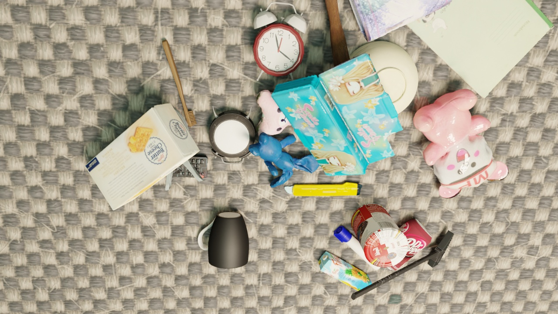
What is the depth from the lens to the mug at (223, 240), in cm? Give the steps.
Opposite edges: (225, 211), (225, 268)
Physical size across the line of sight ≈ 12.0 cm
Size in the image = 268 − 211 = 57 px
Focal length ≈ 400 px
Depth = focal length × physical size / size in the image = 400 × 12.0 / 57 = 84.2 cm
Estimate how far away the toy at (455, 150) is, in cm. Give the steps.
Opposite edges: (441, 95), (477, 186)
Physical size across the line of sight ≈ 19.3 cm
Size in the image = √((477 − 441)² + (186 − 95)²) = 98 px
Depth = focal length × physical size / size in the image = 400 × 19.3 / 98 = 78.8 cm
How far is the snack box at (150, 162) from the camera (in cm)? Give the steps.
Opposite edges: (93, 181), (191, 136)
Physical size across the line of sight ≈ 19.9 cm
Size in the image = √((191 − 93)² + (181 − 136)²) = 108 px
Depth = focal length × physical size / size in the image = 400 × 19.9 / 108 = 73.7 cm
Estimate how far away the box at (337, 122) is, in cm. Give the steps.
Opposite edges: (312, 75), (361, 174)
Physical size across the line of sight ≈ 19.8 cm
Size in the image = √((361 − 312)² + (174 − 75)²) = 110 px
Depth = focal length × physical size / size in the image = 400 × 19.8 / 110 = 72.0 cm
